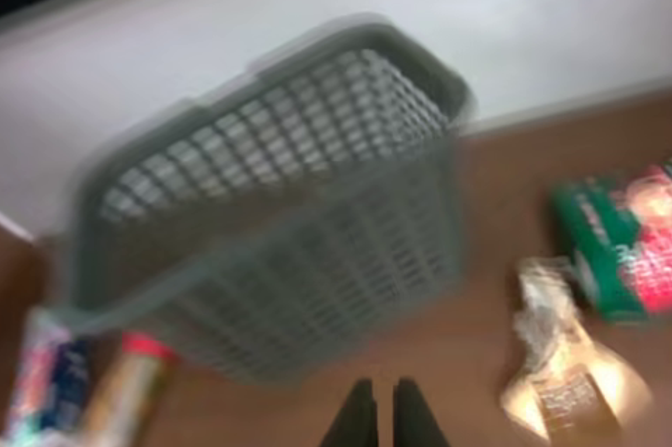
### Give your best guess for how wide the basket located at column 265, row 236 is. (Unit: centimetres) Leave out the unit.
36.1

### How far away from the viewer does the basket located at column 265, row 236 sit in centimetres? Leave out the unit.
39.2

